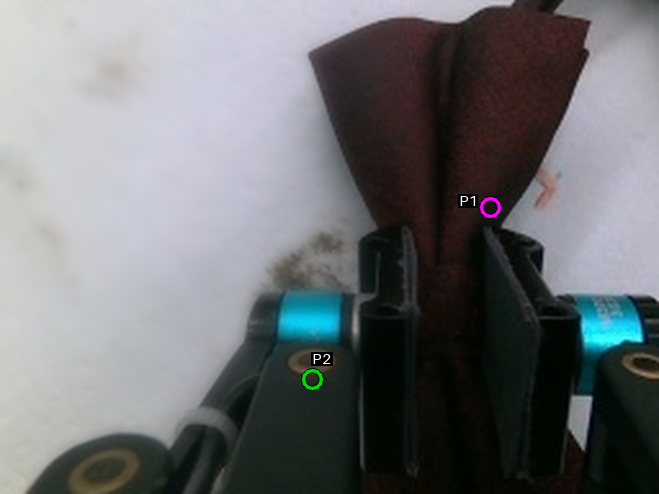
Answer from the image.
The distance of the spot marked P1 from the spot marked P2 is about 4.8 cm.
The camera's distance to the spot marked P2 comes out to 6.8 cm.
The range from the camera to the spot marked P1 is 9.7 cm.
